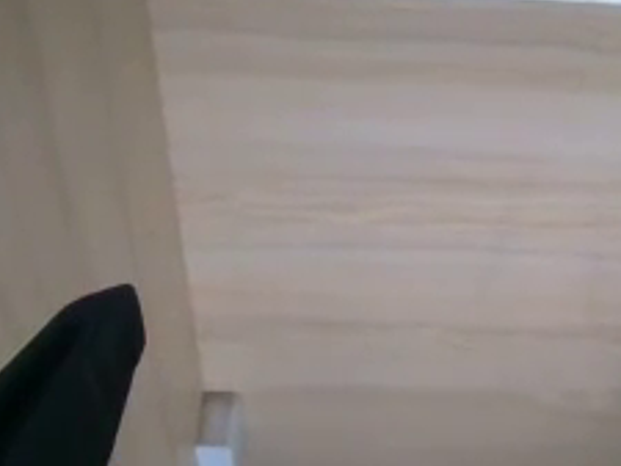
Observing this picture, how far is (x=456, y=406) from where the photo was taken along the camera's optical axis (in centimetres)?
111.3

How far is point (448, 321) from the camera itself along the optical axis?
101.9cm

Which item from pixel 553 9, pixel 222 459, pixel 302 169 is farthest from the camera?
pixel 222 459

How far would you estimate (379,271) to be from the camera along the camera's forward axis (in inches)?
38.21

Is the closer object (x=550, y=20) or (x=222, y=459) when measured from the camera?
(x=550, y=20)

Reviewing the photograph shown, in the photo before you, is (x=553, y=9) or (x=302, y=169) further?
(x=302, y=169)

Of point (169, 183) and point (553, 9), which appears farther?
point (169, 183)

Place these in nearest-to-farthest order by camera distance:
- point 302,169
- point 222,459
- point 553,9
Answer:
point 553,9, point 302,169, point 222,459

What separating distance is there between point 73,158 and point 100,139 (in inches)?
2.08

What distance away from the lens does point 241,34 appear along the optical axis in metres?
0.801

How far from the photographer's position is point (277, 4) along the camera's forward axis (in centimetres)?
78.5

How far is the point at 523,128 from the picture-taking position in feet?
2.814

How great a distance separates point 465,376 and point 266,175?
36.8 cm

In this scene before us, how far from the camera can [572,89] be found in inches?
32.66

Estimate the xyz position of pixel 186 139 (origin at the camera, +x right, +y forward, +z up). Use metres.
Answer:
(-0.110, 0.868, 0.080)

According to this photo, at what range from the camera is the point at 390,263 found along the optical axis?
3.166ft

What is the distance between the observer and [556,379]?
3.528 feet

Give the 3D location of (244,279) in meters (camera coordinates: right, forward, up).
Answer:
(-0.068, 0.982, -0.054)

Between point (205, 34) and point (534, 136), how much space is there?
308 millimetres

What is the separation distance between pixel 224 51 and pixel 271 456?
0.578 m

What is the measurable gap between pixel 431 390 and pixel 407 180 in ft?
1.039

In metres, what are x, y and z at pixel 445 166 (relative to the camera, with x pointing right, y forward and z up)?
(0.130, 0.886, 0.060)

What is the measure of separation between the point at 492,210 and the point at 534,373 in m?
0.261
